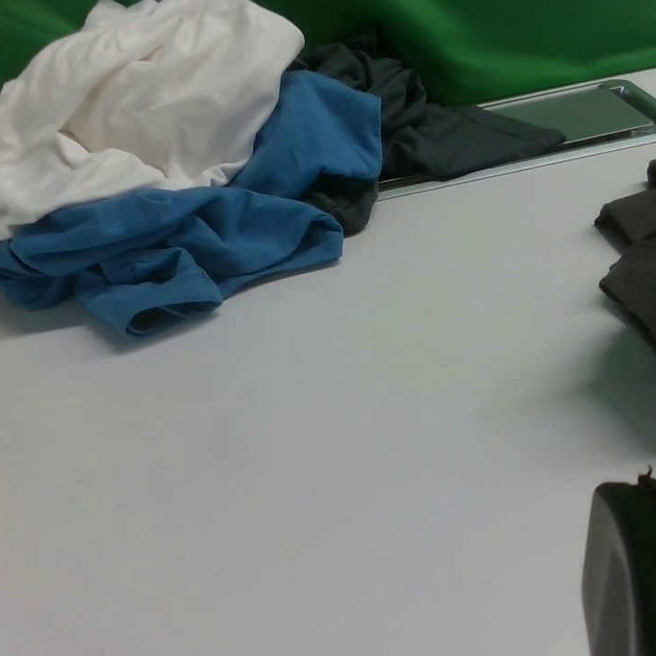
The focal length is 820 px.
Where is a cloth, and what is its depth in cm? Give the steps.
Pixel: (152, 251)
Edges: (79, 301), (379, 127)
Apparent size = sqrt((379 - 79)^2 + (301 - 127)^2) = 347 px
Physical size ≈ 21.0 cm
Distance = focal length * physical size / apparent size = 820 * 21.0 / 347 = 49.6 cm
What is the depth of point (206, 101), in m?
0.50
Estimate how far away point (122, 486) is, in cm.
35.1
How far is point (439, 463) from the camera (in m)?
0.34
